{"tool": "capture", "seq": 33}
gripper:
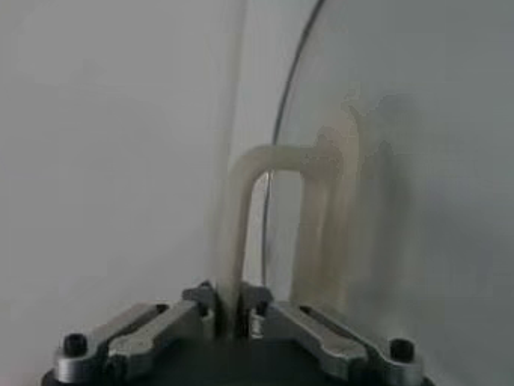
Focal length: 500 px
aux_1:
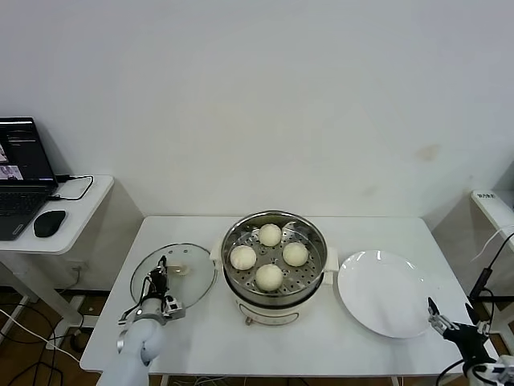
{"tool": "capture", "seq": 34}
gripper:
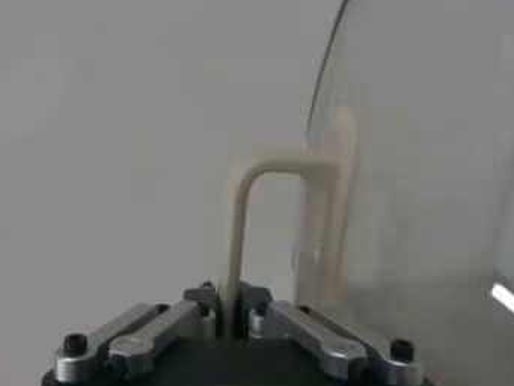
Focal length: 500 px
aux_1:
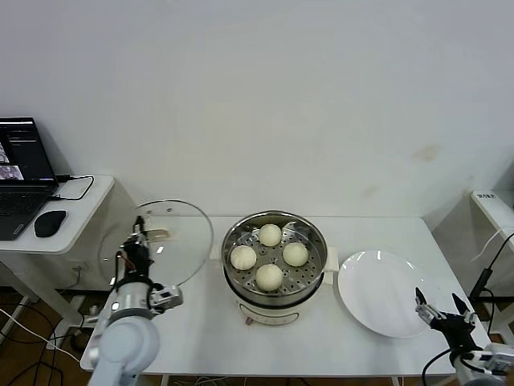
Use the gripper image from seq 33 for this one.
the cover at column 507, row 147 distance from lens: 15 centimeters.
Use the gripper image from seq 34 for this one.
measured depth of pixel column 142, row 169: 57 centimeters.
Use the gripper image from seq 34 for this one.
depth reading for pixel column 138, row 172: 57 centimeters.
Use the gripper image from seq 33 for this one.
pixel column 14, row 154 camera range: 42 centimeters.
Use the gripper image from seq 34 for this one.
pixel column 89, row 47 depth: 51 centimeters.
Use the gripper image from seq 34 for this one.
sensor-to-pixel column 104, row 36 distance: 51 centimeters.
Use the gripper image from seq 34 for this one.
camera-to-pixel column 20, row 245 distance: 61 centimeters.
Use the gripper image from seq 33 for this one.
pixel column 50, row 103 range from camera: 41 centimeters.
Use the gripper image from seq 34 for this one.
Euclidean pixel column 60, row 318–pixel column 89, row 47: 37 centimeters.
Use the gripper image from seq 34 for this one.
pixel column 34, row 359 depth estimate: 69 centimeters.
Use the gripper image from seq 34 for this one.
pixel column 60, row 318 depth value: 66 centimeters.
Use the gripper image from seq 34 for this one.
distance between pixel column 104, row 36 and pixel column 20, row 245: 29 centimeters.
